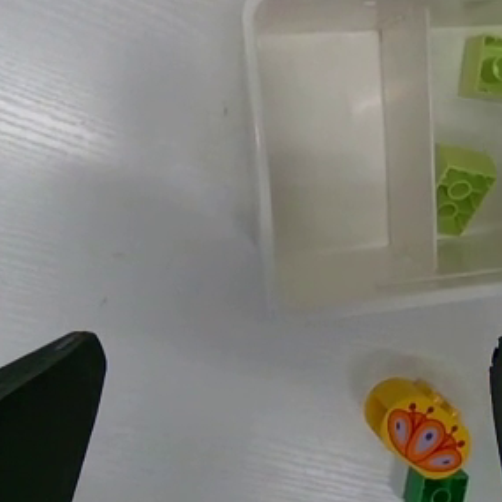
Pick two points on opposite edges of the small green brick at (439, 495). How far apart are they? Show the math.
Physical size ≈ 3.8 cm
Endpoints: (404, 494), (463, 496)
Size in pixels = √((463 − 404)² + (496 − 494)²) = 59 px
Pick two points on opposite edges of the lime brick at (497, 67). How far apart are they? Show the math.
Physical size ≈ 3.3 cm
Endpoints: (493, 99), (501, 38)
Size in pixels = √((501 − 493)² + (99 − 38)²) = 62 px
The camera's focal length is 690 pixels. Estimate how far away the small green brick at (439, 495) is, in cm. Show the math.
Depth = focal length × physical size ÷ size in pixels = 690 × 3.8 ÷ 59 = 44.4 cm
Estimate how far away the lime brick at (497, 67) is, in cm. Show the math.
Depth = focal length × physical size ÷ size in pixels = 690 × 3.3 ÷ 62 = 36.7 cm
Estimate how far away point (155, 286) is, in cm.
38.0
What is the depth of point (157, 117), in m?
0.36
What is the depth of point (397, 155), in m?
0.38
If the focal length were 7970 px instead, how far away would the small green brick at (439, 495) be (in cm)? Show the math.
Depth = focal length × physical size ÷ size in pixels = 7970 × 3.8 ÷ 59 = 513.3 cm
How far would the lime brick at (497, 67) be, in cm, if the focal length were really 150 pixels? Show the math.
Depth = focal length × physical size ÷ size in pixels = 150 × 3.3 ÷ 62 = 8.0 cm
